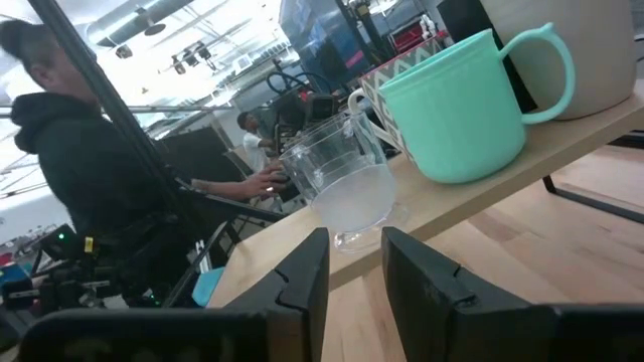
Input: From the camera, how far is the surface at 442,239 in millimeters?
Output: The surface at 442,239 sits about 472 millimeters away.
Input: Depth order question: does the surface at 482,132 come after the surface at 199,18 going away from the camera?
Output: No.
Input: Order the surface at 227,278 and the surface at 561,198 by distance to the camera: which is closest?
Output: That's the surface at 227,278.
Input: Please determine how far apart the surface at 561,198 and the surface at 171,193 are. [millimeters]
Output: 725 millimeters
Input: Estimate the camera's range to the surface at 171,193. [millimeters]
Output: The camera is 738 millimeters from the surface at 171,193.
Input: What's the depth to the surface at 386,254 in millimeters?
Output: It's roughly 98 millimeters from the lens.
